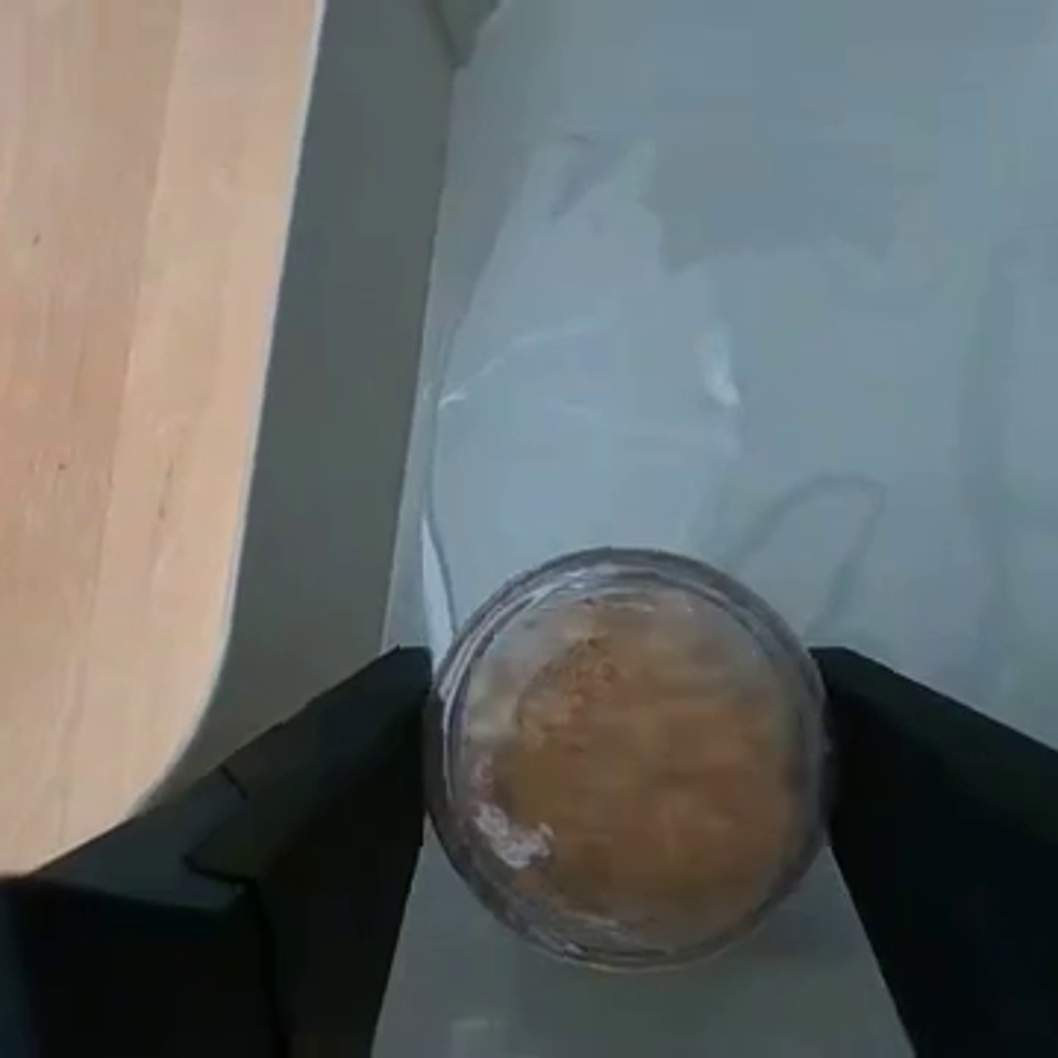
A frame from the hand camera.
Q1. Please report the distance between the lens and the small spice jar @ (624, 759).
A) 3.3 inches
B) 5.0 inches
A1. A)

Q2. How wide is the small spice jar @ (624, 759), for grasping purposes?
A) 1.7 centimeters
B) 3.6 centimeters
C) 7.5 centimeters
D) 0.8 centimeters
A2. B)

